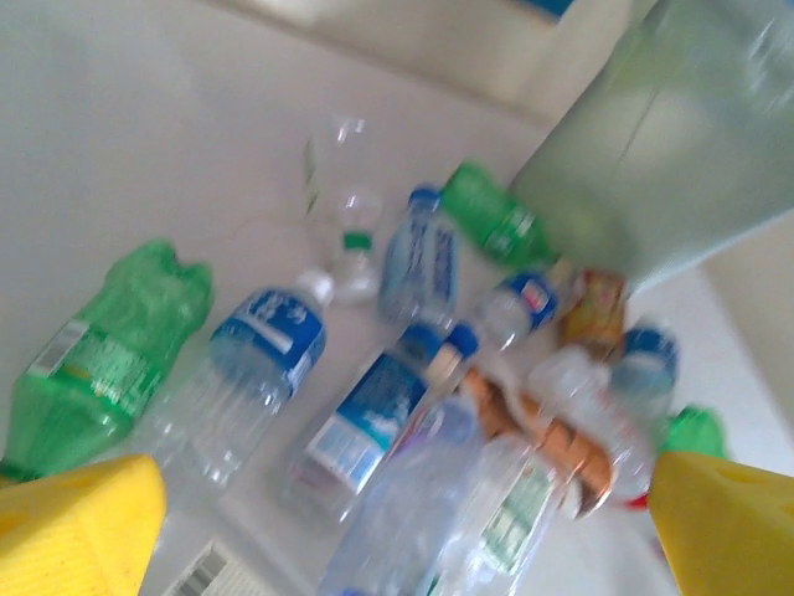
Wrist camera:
1. After mirroring the image horizontally, which of the two has the larger x coordinate, the small bottle at pixel (419, 266) or the barcode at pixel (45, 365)?
the barcode
2. If this photo were cropped to just its left half, would most of the green bottle at pixel (78, 400) survive the crop?
yes
3. To move the barcode toward the middle of the image, do I slide it right or left?
right
4. If the small bottle at pixel (419, 266) were pushed sideways until it fit snugly against the green bottle at pixel (78, 400), which way would it travel in the photo, right or left?
left
5. A rope from the camera is just long enough to reach the small bottle at pixel (419, 266). Would it reach the barcode too?
yes
